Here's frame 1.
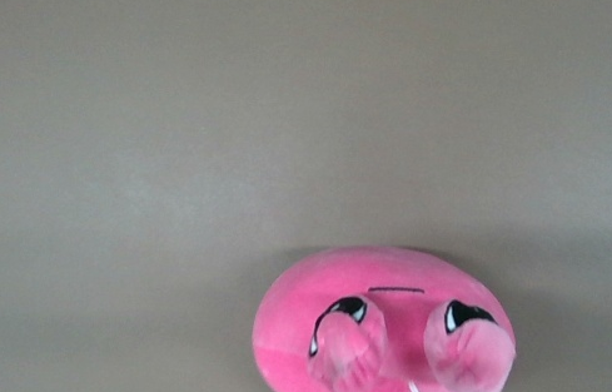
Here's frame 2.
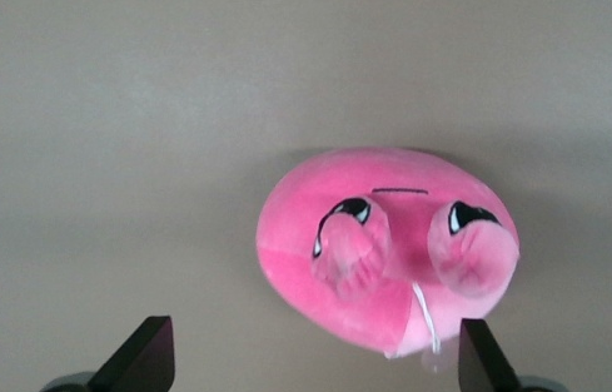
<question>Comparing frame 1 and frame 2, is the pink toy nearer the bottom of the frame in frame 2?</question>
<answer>No</answer>
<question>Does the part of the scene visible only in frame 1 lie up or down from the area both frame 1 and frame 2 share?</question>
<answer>Up</answer>
